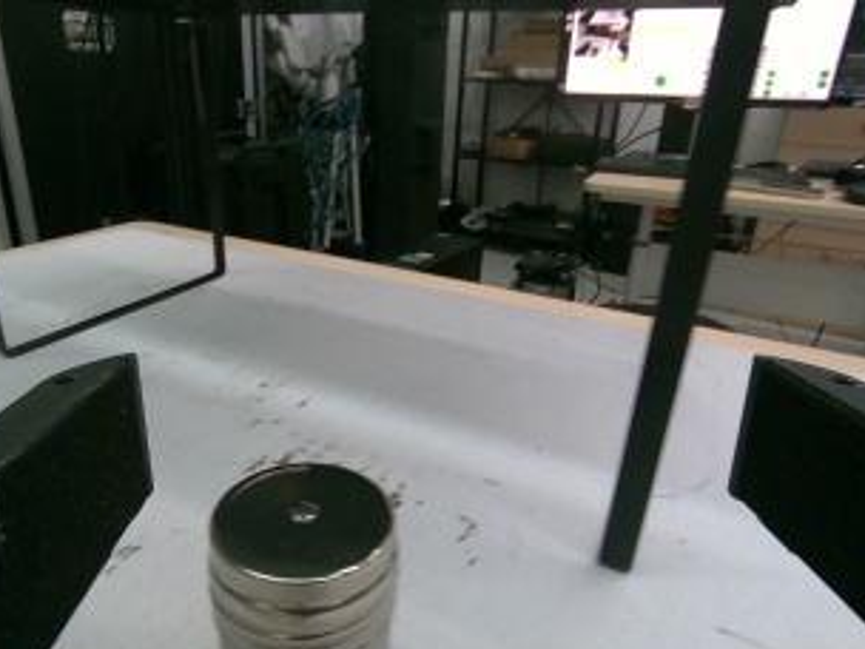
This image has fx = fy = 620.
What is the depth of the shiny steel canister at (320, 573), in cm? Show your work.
True span ≈ 3.7 cm
Endpoints: (211, 573), (394, 573)
Span in the image = 394 − 211 = 183 px
Depth = focal length × true span / span in the image = 620 × 3.7 / 183 = 12.5 cm
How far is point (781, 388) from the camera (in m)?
0.085
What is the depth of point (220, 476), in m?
0.275
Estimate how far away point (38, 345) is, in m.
0.392
